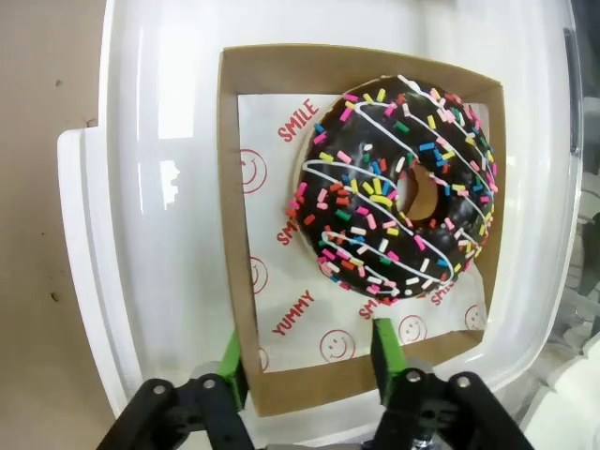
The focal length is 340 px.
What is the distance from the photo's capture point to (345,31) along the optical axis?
14.3cm

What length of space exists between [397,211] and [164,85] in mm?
110

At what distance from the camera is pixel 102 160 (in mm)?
116

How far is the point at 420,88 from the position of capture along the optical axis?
0.412 ft

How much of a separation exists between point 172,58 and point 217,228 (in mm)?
78

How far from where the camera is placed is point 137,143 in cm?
13.1

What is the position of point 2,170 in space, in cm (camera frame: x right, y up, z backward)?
(-13.3, 3.0, -11.2)

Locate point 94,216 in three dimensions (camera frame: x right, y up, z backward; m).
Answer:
(-0.079, 0.008, -0.119)

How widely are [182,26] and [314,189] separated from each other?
0.093 m

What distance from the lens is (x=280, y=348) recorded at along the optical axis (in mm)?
167

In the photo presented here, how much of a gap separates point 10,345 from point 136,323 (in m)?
0.081

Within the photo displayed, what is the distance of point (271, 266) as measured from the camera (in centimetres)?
15.4

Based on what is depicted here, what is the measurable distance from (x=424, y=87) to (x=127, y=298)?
159mm

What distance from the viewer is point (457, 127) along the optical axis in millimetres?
131

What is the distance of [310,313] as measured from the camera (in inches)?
6.39

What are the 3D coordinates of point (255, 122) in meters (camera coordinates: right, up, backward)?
(-0.016, 0.047, -0.137)

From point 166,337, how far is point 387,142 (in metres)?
0.134

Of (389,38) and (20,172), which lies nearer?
(20,172)

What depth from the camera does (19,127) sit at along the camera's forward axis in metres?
0.110
